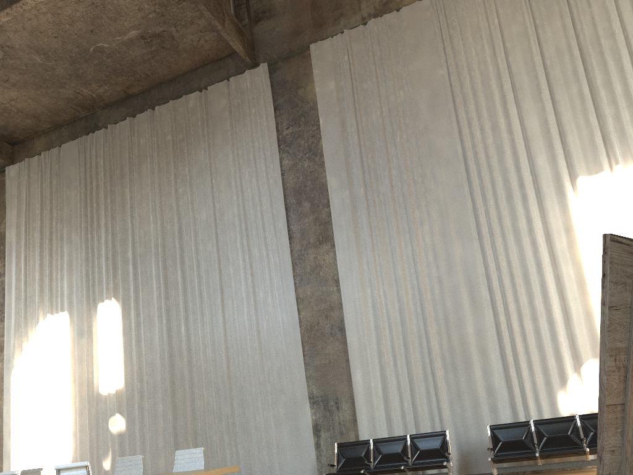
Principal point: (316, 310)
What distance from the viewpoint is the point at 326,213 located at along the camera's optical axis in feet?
34.4

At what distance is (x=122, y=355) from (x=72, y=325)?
5.24 feet

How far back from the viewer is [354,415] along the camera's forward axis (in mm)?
9635

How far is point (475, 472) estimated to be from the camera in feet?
28.1

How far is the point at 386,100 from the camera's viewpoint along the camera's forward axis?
10.2m

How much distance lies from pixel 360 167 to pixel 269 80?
119 inches

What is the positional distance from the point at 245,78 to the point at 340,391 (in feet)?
22.7

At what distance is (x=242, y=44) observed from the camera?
11.2 meters

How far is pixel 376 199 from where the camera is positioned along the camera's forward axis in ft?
32.7

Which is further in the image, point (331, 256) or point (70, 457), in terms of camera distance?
point (70, 457)

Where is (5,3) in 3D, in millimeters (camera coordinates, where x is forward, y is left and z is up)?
(9486, 5435, 5369)

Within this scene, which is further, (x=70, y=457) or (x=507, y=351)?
(x=70, y=457)

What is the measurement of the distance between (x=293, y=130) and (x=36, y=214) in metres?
6.98

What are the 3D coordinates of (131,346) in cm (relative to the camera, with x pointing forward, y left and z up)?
(1161, 394, -76)

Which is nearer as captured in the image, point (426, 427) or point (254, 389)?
point (426, 427)

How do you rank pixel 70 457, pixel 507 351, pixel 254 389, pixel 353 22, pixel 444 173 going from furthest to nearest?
pixel 70 457
pixel 353 22
pixel 254 389
pixel 444 173
pixel 507 351

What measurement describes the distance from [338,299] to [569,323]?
3913mm

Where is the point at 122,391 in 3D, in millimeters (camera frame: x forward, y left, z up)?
(11566, 4126, -1706)

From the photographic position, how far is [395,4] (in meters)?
10.6

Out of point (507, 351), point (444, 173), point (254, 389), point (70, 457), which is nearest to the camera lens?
point (507, 351)

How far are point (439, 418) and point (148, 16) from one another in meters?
9.41

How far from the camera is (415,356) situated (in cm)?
920

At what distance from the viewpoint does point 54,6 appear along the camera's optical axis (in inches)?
401
